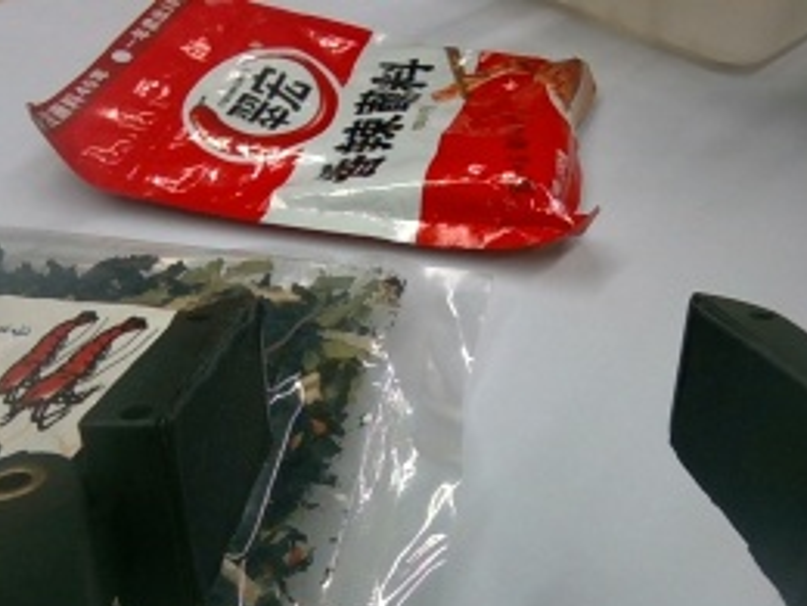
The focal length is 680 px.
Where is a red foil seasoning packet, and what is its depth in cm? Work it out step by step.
Pixel: (249, 113)
Endpoints: (75, 80), (579, 170)
Span in pixels = √((579 - 75)² + (170 - 80)²) = 512 px
True span ≈ 21.0 cm
Distance from the camera = focal length · true span / span in pixels = 680 · 21.0 / 512 = 27.9 cm
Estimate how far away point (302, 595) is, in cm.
14.5
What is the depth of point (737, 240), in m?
0.259
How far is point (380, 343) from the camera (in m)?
0.199
